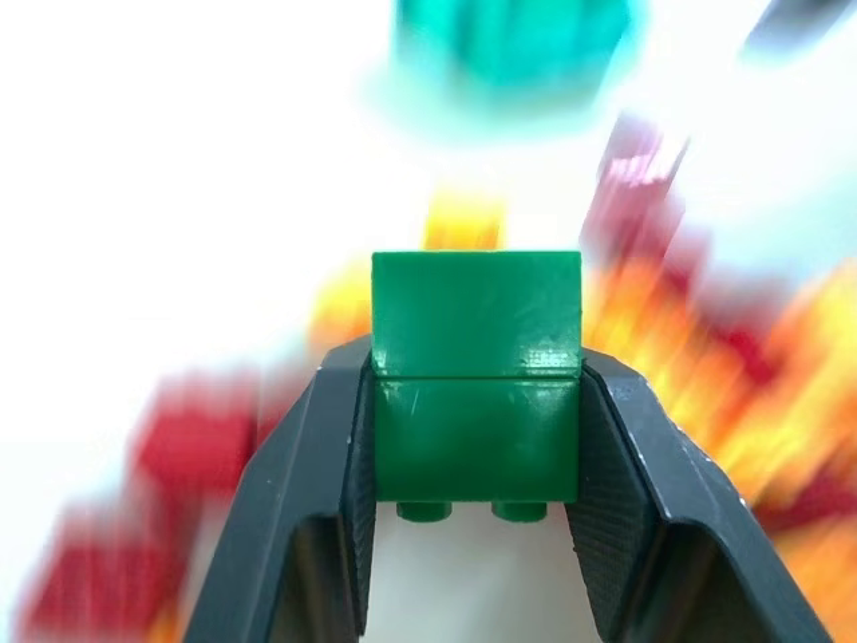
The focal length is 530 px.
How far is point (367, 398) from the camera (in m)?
0.075
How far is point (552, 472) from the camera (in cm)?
7.8
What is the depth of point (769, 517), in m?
0.128
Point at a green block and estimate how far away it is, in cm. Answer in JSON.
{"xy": [453, 314], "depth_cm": 8.2}
